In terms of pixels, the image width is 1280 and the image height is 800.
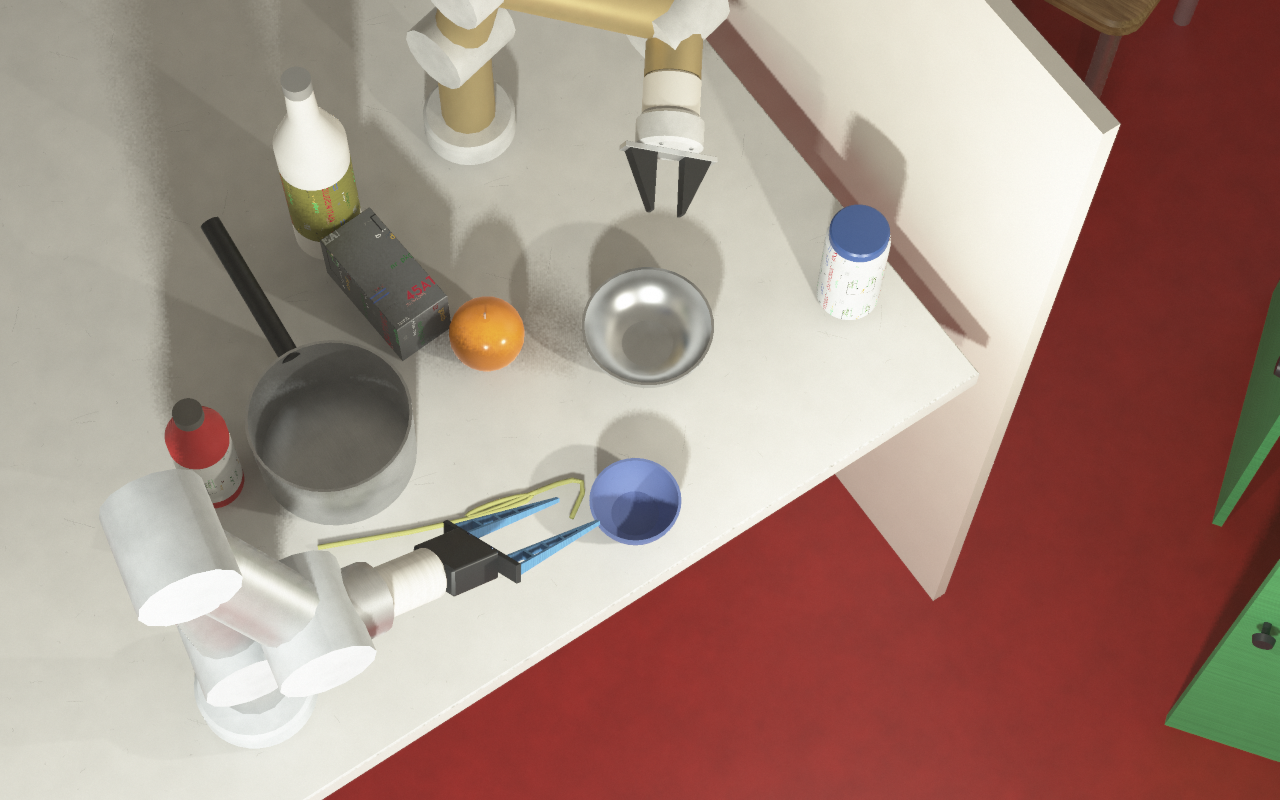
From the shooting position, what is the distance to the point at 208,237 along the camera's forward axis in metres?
2.41

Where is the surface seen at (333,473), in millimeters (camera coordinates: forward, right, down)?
(2421, -320, 77)

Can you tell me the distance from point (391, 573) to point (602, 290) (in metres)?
0.49

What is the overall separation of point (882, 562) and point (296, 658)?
1.34 metres

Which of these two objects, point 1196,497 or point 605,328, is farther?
point 1196,497

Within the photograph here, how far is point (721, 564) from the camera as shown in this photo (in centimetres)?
320.2

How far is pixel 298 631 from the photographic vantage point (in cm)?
202.8

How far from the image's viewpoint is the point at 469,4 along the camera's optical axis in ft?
7.42

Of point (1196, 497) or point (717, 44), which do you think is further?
point (1196, 497)

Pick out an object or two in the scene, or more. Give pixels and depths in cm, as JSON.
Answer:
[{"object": "bottle", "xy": [313, 165], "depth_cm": 235.9}, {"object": "bowl", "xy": [635, 501], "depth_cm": 241.1}]

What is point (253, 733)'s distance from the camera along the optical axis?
226.9cm

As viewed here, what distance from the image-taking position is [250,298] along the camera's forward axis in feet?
7.85

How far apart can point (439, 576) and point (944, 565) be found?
1097mm

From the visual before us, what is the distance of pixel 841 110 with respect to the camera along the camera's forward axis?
2.56 meters

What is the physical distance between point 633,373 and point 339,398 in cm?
31.3

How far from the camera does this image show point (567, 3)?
233.6cm

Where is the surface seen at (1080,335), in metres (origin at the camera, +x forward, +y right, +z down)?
(3.359, 0.639, -0.094)

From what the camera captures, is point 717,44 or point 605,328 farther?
point 717,44
